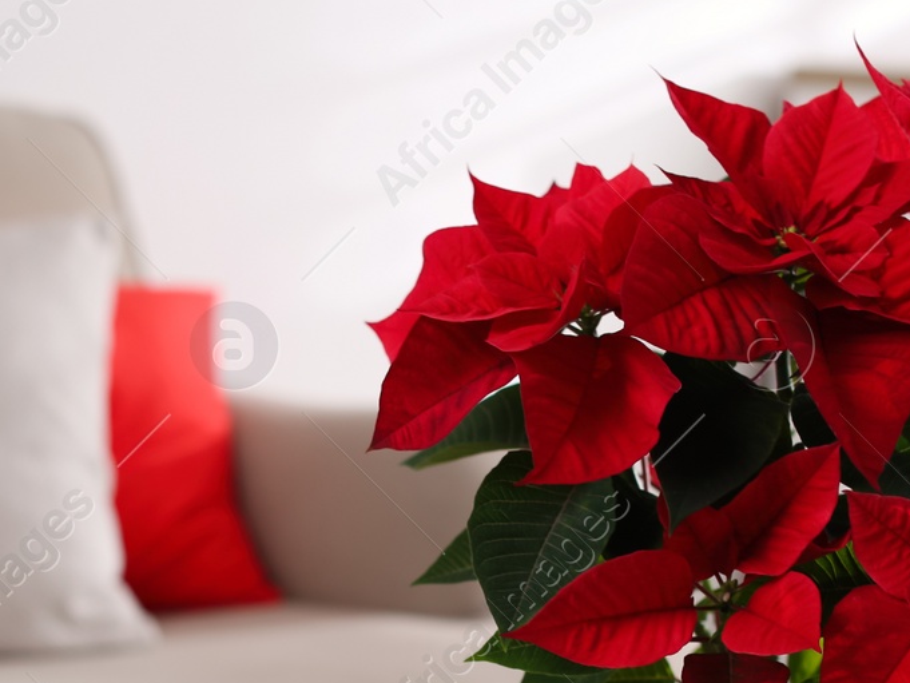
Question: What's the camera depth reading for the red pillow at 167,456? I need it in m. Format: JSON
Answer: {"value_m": 2.37}

